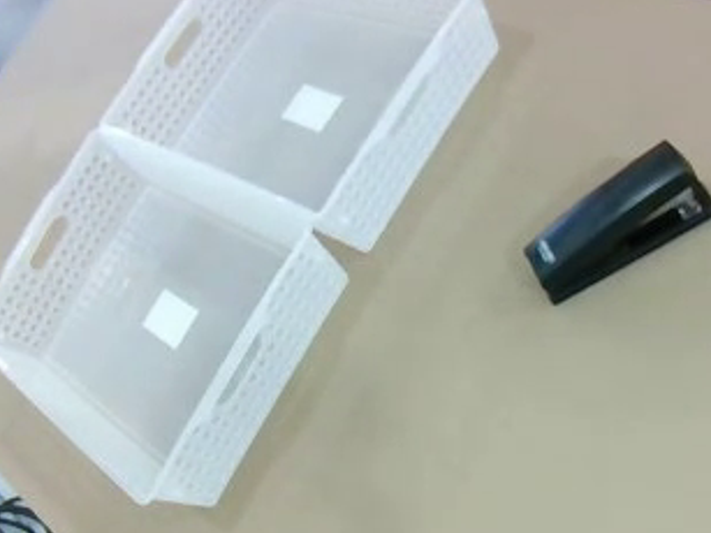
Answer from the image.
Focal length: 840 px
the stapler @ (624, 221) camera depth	48 cm.
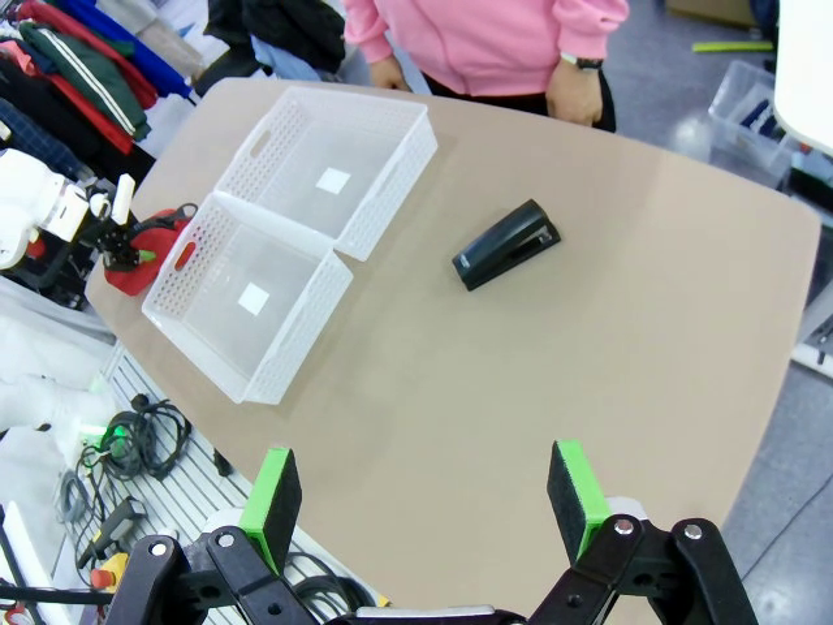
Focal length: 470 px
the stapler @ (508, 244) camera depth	48 cm.
